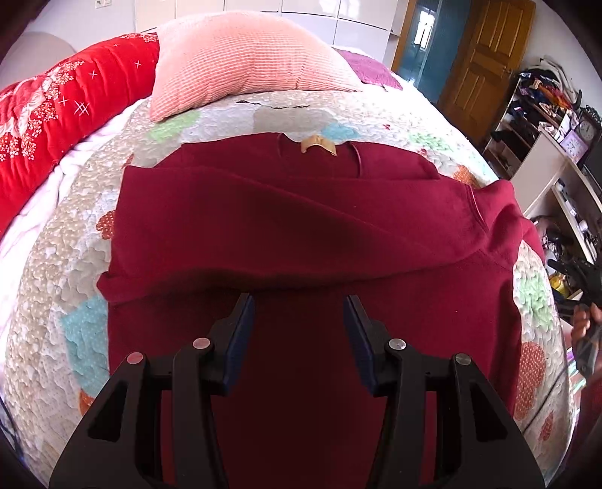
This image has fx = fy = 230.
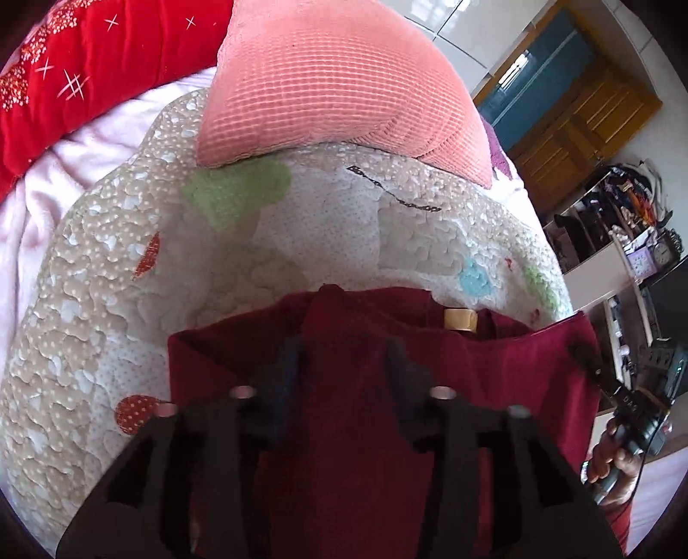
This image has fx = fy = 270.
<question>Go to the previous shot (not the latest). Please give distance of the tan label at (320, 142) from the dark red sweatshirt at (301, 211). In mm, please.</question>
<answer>130</answer>
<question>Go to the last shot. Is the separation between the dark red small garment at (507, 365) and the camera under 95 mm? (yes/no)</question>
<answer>No</answer>
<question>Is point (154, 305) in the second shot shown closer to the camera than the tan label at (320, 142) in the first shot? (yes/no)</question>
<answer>Yes</answer>
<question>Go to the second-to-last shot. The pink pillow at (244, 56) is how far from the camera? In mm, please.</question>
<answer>268</answer>
